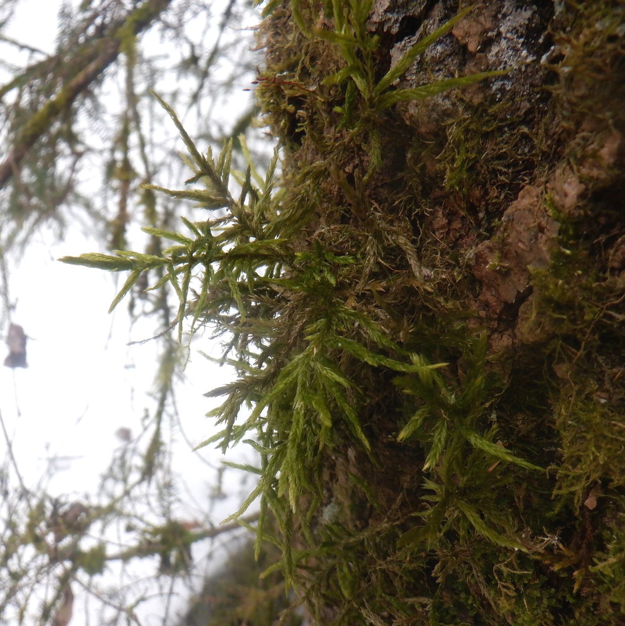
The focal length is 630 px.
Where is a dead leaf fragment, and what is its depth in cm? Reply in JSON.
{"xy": [16, 347], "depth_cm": 46.8}
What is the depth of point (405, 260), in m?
0.253
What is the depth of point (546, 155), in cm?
22.6
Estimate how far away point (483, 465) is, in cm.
23.2
